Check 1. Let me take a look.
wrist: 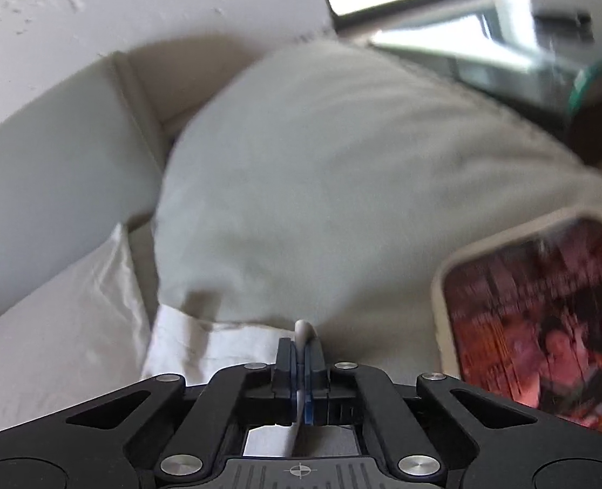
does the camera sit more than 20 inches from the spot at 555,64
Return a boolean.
false
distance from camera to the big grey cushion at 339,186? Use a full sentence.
The distance from the camera to the big grey cushion at 339,186 is 8.8 inches.
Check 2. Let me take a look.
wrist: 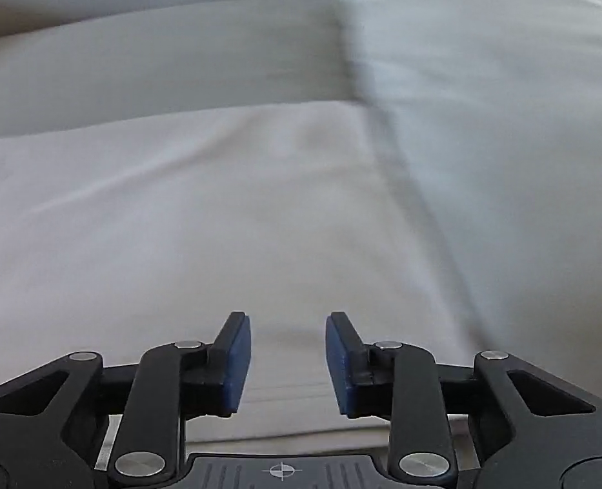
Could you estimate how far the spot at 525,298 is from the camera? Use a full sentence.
Along the camera's viewing axis, the spot at 525,298 is 8.4 inches out.
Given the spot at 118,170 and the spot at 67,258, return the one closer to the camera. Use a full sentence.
Out of the spot at 118,170 and the spot at 67,258, closest to the camera is the spot at 67,258.
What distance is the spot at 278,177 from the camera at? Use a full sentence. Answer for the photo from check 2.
The spot at 278,177 has a depth from the camera of 11.6 inches.
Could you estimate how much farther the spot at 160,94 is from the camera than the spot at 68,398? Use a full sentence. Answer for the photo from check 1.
From the viewpoint, the spot at 160,94 is farther than the spot at 68,398 by approximately 13.5 inches.
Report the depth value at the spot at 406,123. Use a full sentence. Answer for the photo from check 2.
The spot at 406,123 is at a depth of 12.6 inches.
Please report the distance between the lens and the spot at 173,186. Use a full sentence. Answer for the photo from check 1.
The distance between the camera and the spot at 173,186 comes out to 17.6 inches.
